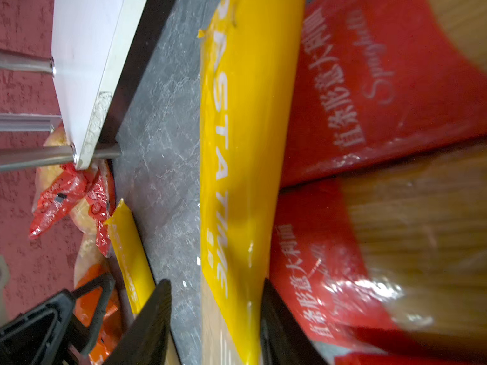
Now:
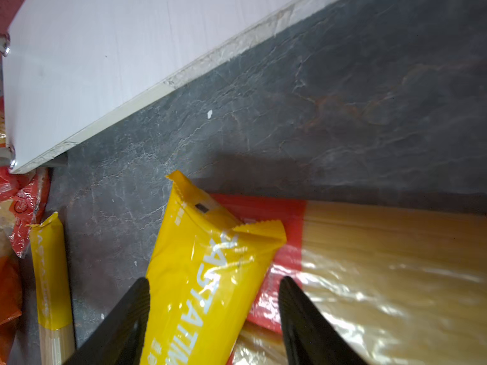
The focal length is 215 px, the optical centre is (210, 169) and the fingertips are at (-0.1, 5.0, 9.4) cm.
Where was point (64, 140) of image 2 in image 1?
[98, 91]
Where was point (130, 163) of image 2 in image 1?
[167, 105]
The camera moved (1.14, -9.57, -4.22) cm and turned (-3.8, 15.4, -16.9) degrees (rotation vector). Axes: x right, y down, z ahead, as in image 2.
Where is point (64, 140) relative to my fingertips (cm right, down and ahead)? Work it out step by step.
Same point in image 1: (98, 91)
Lens distortion: small
Corrected for the turn = (98, 91) rotated by (3.8, -15.4, 16.9) degrees = (45, 11)
Disparity in y = 11 - 140 = -129 px
Pixels from centre = 11 - 169 = -158 px
Depth = (focal length * move down - pixels from centre * move ahead) / disparity = (215 * (-9.57) - (-158) * (-4.22)) / (-129) = (-2057.55 - 666.76) / (-129) = -2724.31 / (-129) = 21.1 cm
Right of the camera ≈ -14.4 cm
Down from the camera ≈ -2.6 cm
Offset = (right, down, depth) - fingertips = (-14.4, -2.6, 21.1) - (-0.1, 5.0, 9.4) = (-14.3, -7.6, 11.7) cm
Would the fingertips close on that exact spot? no
